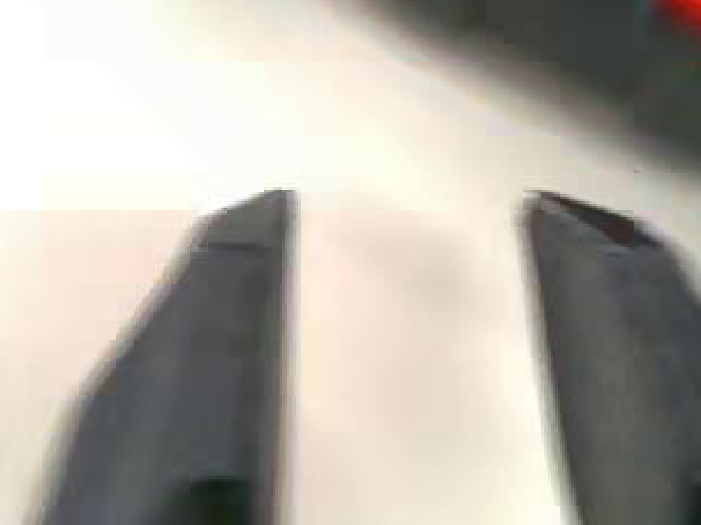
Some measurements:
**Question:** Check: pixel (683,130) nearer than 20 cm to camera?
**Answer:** yes

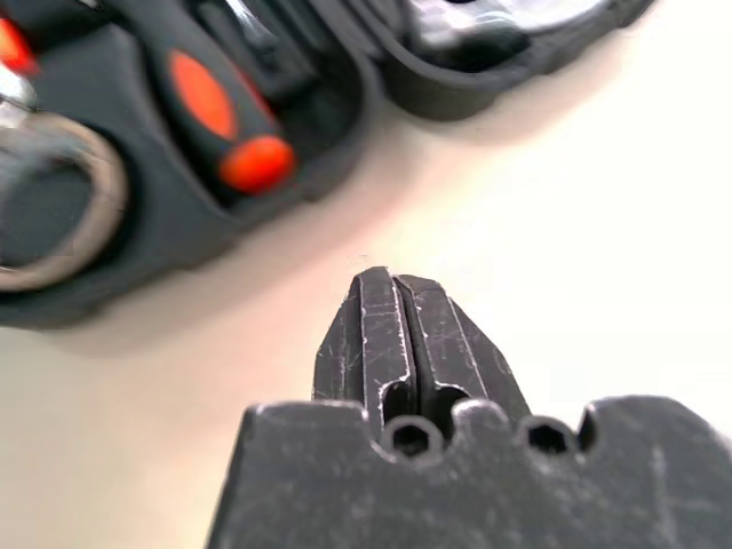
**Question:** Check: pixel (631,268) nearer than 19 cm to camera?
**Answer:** yes

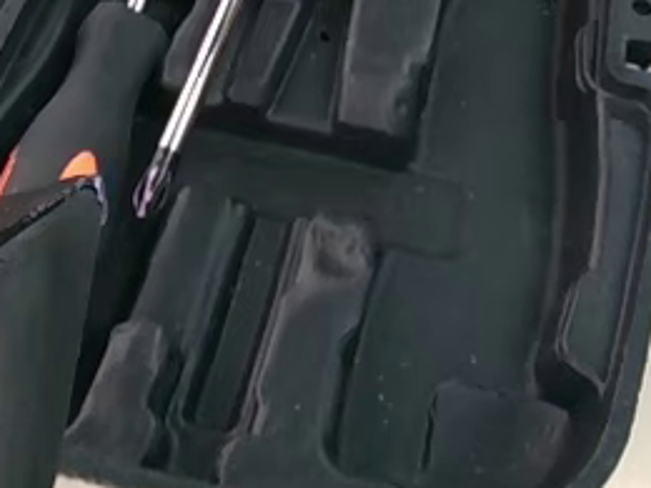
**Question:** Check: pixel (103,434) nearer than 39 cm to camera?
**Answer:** yes

